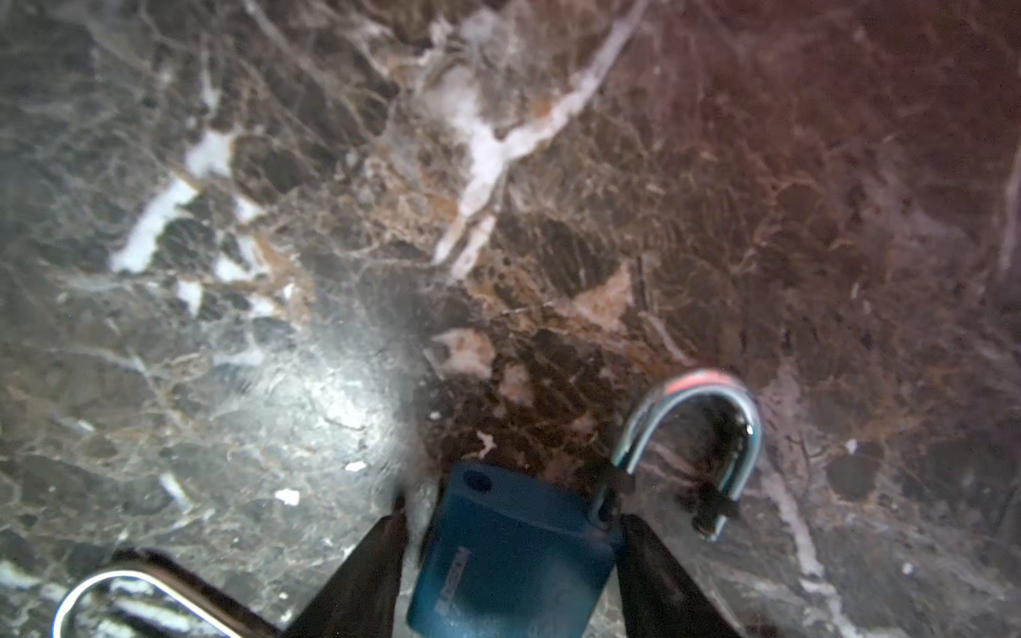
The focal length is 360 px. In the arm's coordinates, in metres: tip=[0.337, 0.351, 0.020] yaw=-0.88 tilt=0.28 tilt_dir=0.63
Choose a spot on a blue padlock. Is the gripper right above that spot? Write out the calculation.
Blue padlock: at (513, 557)
Spot straight below the gripper: (501, 533)
Error right in the image ≈ 0.003 m
Error up in the image ≈ 0.007 m (as if seen from straight overhead; perspective puts the point's pixel below the landing spot)
Image right, in the arm's axes = (cos(yaw), sin(yaw)) = (cos(-0.88), sin(-0.88)) = (0.637, -0.771)
Image up, in the arm's axes = (-sin(yaw), cos(yaw)) = (0.771, 0.637)
Move = error right × image right + error up × image up = 0.003 × (0.637, -0.771) + 0.007 × (0.771, 0.637) = (0.007, 0.002) m
Target = tip + move = (0.337, 0.351) + (0.007, 0.002) = (0.344, 0.353) m
Distance to move = √(0.007² + 0.002²) = 0.007 m
Lined up (within 0.02 m)? 0.007 < 0.02, so yes
